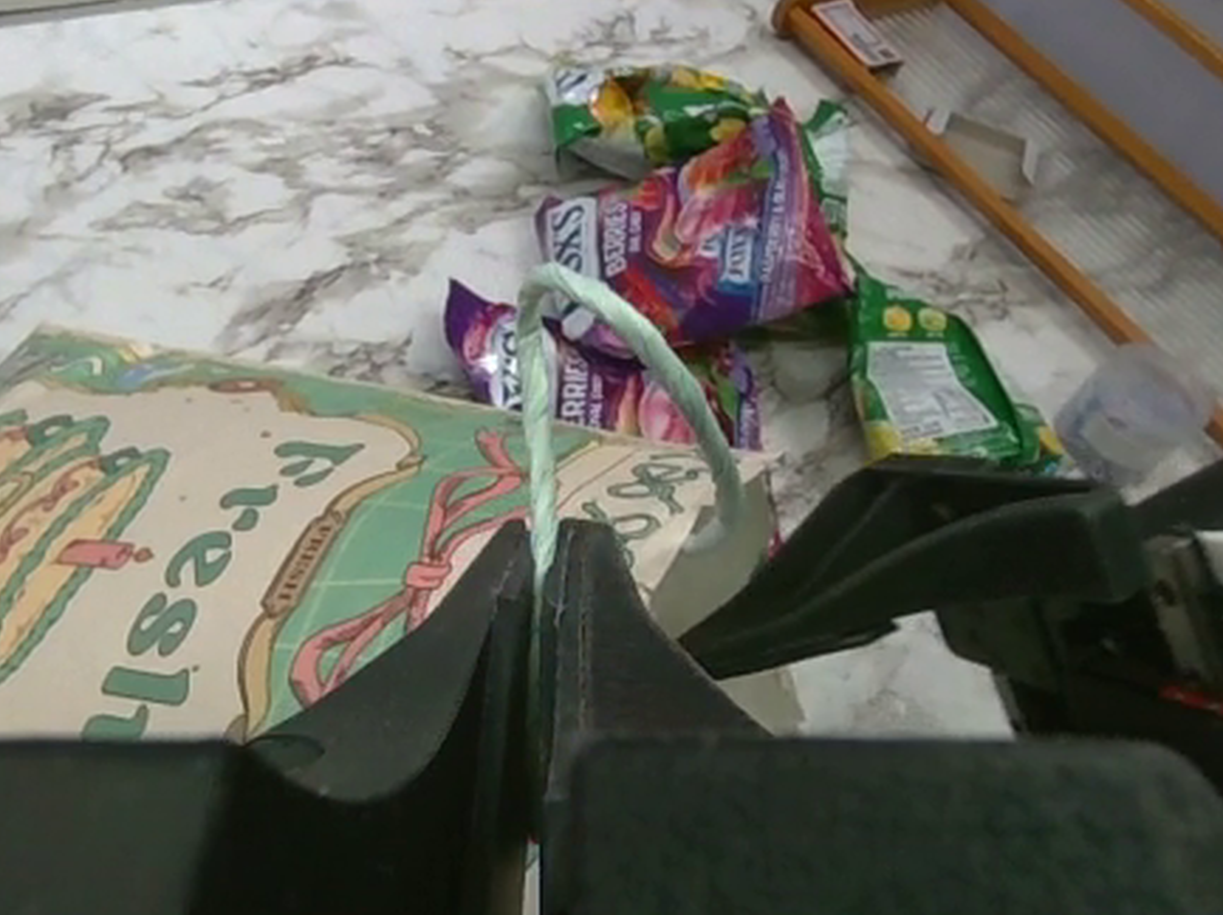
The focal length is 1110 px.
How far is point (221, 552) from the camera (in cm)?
22.8
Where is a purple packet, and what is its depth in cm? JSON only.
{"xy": [721, 244], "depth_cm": 49.5}
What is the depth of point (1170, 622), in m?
0.225
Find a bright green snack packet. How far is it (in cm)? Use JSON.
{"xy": [634, 122], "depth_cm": 59.2}
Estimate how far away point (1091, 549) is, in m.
0.210
